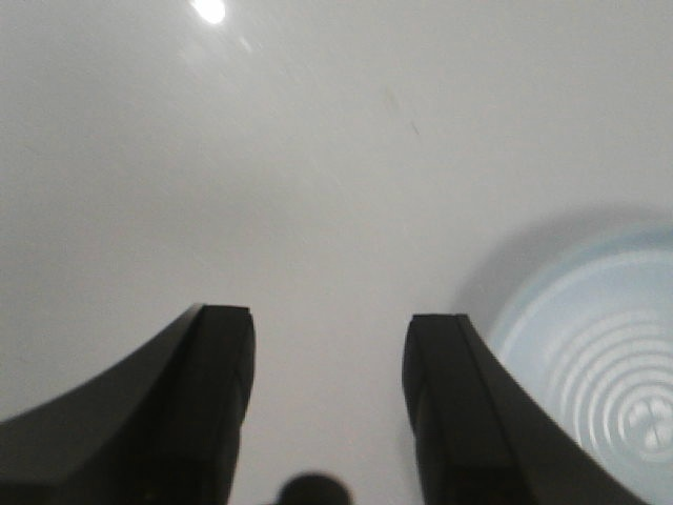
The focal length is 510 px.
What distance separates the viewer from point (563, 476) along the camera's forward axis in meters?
0.068

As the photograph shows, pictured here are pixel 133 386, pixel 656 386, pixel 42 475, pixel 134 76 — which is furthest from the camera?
pixel 134 76

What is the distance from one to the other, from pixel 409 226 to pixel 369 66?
0.082 m

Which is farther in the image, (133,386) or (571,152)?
(571,152)

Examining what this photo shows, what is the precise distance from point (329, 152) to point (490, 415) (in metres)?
0.195

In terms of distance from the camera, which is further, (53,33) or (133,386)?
(53,33)

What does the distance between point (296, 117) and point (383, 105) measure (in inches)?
1.75

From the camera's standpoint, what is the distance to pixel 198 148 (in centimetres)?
26.7

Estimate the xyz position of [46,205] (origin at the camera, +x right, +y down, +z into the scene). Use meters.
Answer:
(-0.154, -0.012, 0.275)

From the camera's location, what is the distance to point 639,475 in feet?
0.811

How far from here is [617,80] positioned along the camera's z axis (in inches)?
9.78

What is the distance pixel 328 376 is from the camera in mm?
262

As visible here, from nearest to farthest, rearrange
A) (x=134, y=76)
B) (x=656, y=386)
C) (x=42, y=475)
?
(x=42, y=475), (x=656, y=386), (x=134, y=76)

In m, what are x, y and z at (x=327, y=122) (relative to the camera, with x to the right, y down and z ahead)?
(-0.005, -0.054, 0.261)

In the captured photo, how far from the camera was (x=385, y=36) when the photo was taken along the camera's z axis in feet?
0.844

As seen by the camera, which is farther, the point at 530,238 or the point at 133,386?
the point at 530,238

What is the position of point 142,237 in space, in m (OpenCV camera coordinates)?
(-0.102, 0.004, 0.271)

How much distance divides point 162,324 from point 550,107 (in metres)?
0.224

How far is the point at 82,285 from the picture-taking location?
27.4 centimetres

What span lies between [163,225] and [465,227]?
155 millimetres

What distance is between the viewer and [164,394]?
8.4 cm

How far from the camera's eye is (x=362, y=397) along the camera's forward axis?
0.855 feet

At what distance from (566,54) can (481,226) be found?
92 mm
